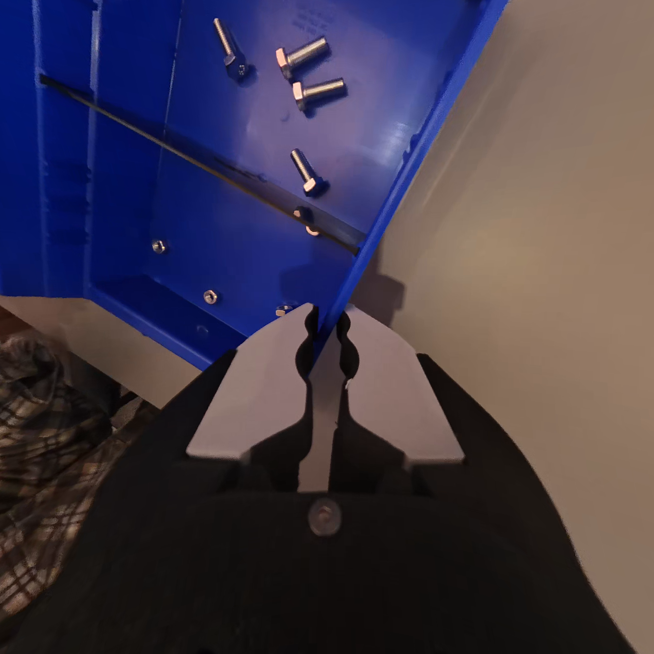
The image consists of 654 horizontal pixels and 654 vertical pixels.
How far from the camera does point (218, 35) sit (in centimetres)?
17.2

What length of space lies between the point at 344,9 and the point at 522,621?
0.25 meters

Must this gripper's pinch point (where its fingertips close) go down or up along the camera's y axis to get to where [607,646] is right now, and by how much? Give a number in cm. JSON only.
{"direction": "down", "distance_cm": 5.5}

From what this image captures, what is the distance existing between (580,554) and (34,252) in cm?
47.9

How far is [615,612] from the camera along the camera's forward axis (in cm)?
24.1

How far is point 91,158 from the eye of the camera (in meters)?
0.18

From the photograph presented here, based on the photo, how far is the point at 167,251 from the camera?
24.9 cm

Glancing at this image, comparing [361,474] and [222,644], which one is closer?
[222,644]

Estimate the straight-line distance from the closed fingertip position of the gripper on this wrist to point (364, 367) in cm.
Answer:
6.1

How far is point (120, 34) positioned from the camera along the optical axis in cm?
16.3

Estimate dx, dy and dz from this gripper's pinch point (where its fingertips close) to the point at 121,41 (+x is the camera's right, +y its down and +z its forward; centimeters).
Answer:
(-12.4, -16.3, 2.2)

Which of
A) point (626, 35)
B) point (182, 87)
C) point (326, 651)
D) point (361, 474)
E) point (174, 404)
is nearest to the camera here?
point (326, 651)

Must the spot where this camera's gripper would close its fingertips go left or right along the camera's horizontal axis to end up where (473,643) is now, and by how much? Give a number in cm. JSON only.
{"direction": "right", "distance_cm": 2.0}

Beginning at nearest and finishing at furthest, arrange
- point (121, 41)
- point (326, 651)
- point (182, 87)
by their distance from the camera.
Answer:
point (326, 651), point (121, 41), point (182, 87)

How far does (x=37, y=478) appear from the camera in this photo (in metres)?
0.40

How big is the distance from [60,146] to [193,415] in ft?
0.69

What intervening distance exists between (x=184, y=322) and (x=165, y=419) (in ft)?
0.63

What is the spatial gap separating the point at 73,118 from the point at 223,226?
0.332 ft

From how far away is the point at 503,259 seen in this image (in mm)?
179

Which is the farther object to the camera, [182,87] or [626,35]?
[182,87]

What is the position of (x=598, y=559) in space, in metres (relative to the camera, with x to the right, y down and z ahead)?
(0.227, 0.194, 0.229)

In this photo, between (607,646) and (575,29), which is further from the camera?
(575,29)

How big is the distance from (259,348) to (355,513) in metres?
0.06

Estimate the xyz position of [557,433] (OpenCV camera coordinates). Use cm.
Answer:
(17.2, 8.0, 20.5)

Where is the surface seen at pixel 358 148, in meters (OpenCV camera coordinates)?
(0.020, -0.115, 0.177)

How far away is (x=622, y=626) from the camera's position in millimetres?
243

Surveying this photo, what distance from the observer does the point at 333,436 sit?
10.69 inches
